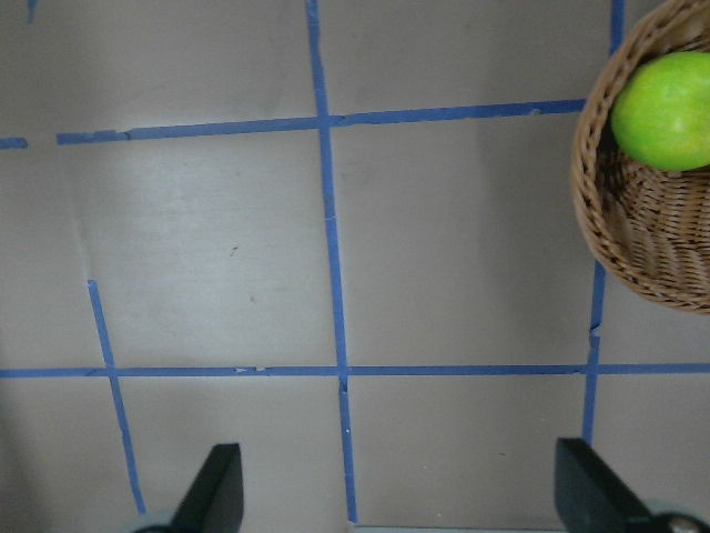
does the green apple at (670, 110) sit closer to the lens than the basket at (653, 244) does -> Yep.
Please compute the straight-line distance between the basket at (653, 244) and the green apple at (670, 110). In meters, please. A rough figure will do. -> 0.12 m.
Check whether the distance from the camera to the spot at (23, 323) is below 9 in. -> Nope.
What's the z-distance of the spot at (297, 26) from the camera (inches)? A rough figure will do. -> 17 in.
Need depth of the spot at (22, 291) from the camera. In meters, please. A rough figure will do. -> 0.52 m.
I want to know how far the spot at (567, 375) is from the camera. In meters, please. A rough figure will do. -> 0.49 m.
